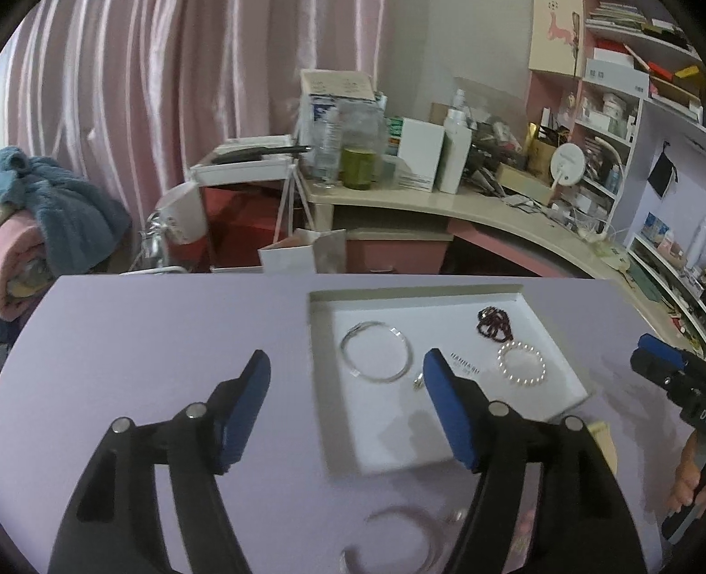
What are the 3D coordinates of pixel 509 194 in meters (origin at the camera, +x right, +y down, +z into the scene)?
(0.539, -0.316, 0.820)

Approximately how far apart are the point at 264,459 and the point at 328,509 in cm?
6.1

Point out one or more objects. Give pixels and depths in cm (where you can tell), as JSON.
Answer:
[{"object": "shallow white tray", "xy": [440, 448], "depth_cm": 19.3}, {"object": "dark red bead strand", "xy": [495, 322]}, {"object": "pearl bracelet", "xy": [521, 363]}, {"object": "cluttered curved desk", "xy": [507, 211], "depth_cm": 71.2}, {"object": "silver bangle", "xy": [377, 356]}]

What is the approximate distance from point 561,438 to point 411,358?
211 mm

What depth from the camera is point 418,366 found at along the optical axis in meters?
0.260

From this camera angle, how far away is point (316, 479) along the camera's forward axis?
0.168 meters

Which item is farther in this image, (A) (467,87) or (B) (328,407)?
(A) (467,87)

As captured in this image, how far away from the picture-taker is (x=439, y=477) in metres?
0.173

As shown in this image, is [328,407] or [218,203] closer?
[328,407]

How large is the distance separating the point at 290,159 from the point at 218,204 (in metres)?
0.225

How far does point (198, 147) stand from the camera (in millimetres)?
728

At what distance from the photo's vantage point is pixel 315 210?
1.957 feet

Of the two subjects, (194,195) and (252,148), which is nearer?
(194,195)

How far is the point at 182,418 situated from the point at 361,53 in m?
0.988

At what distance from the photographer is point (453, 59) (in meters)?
0.722

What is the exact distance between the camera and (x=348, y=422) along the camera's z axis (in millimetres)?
208

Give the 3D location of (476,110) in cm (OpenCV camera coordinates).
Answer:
(44.9, -63.8, 79.3)

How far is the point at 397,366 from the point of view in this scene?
25.7 centimetres
